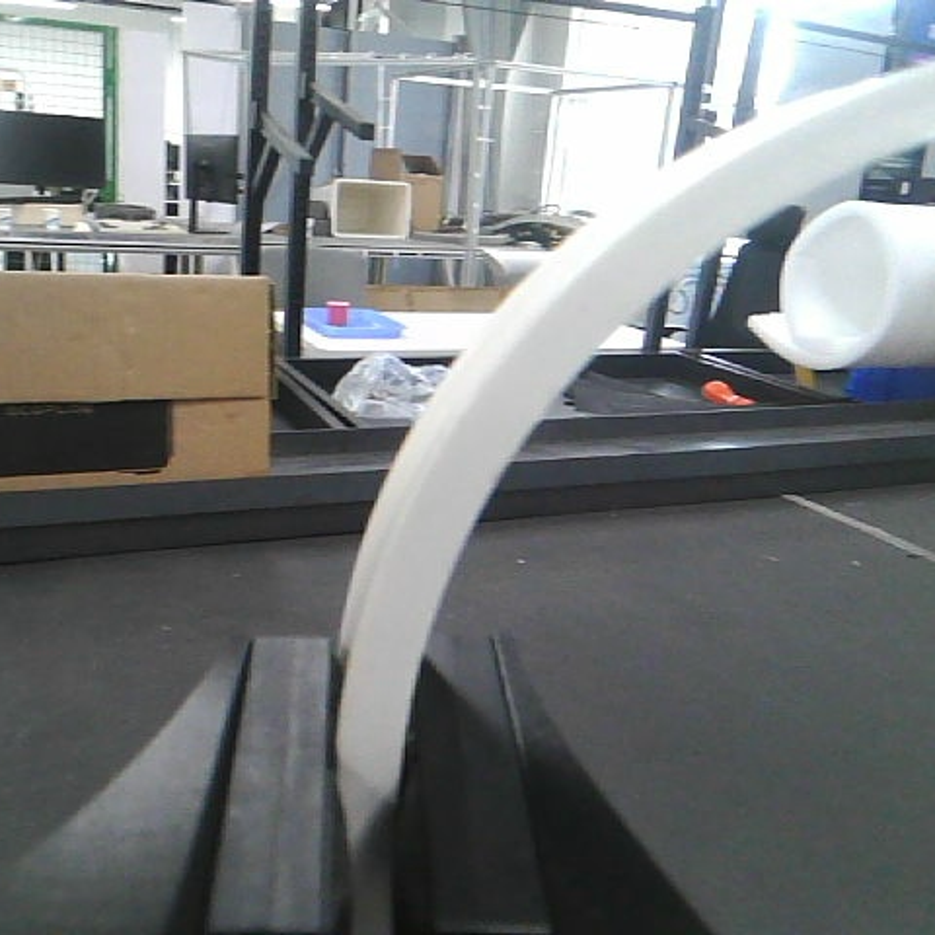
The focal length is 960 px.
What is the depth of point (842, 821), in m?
0.66
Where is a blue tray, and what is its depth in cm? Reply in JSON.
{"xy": [351, 322], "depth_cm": 240.8}
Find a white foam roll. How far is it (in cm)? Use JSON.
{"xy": [900, 283], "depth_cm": 164.4}
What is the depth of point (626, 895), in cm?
7.2
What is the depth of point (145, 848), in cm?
7.3
